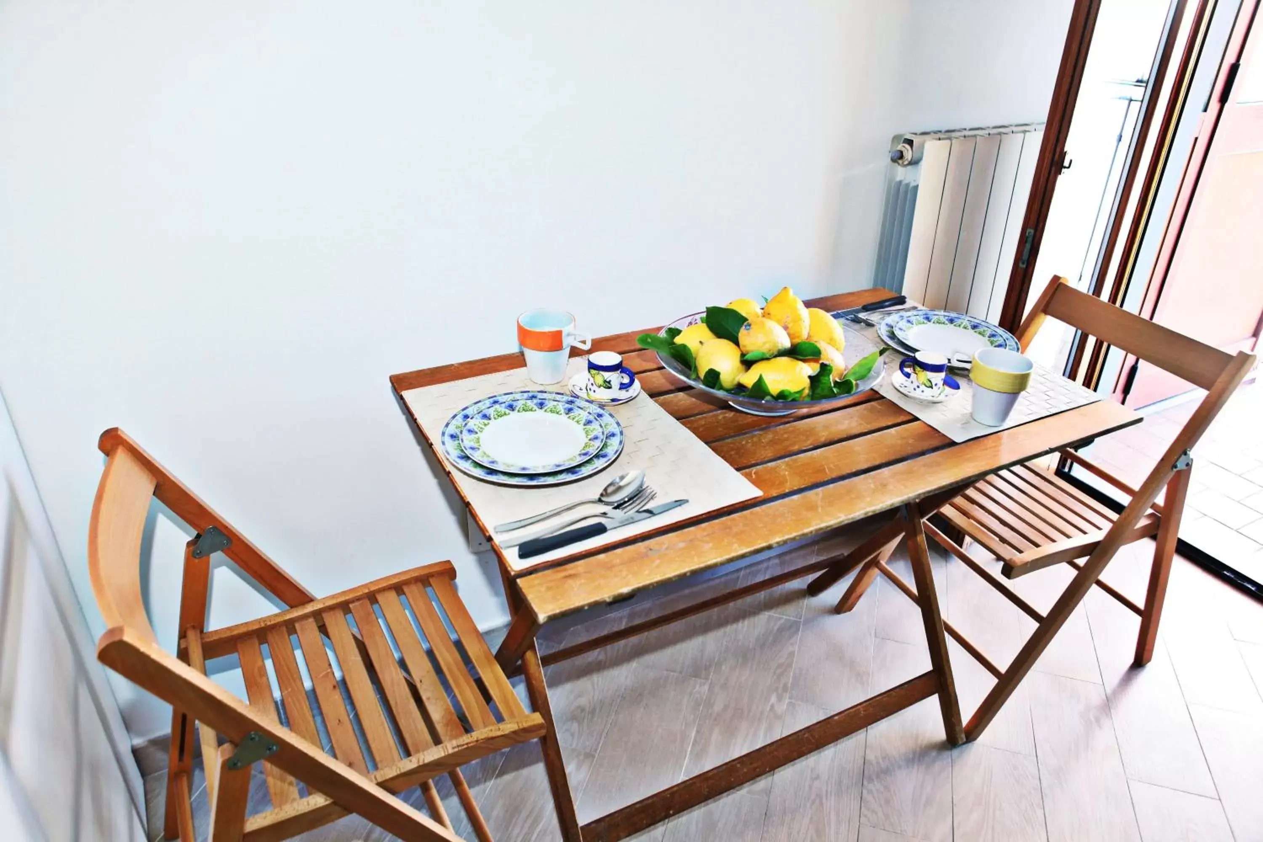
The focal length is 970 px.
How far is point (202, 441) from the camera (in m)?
1.493
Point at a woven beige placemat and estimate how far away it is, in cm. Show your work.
Location: (640, 451)
Endpoints: (426, 433), (759, 494)
Size in pixels = sqrt((759 - 426)**2 + (494 - 433)**2) = 339 px
True size ~ 45.3 cm
Depth = focal length * true size / size in pixels = 970 * 45.3 / 339 = 129.6 cm
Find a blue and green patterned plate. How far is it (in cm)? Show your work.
Location: (533, 478)
Endpoints: (440, 448), (623, 442)
Size in pixels = sqrt((623 - 440)**2 + (448 - 442)**2) = 183 px
True size ~ 24.3 cm
Depth = focal length * true size / size in pixels = 970 * 24.3 / 183 = 128.8 cm
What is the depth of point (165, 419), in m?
1.455
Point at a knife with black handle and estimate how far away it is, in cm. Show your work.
Location: (590, 530)
Endpoints: (518, 553), (687, 501)
Size in pixels = sqrt((687 - 518)**2 + (553 - 501)**2) = 177 px
True size ~ 20.9 cm
Depth = focal length * true size / size in pixels = 970 * 20.9 / 177 = 114.5 cm
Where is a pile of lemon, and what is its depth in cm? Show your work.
Location: (768, 345)
Endpoints: (676, 344), (845, 339)
Size in pixels = sqrt((845 - 676)**2 + (344 - 339)**2) = 169 px
True size ~ 23.9 cm
Depth = focal length * true size / size in pixels = 970 * 23.9 / 169 = 137.2 cm
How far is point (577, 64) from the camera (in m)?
1.533
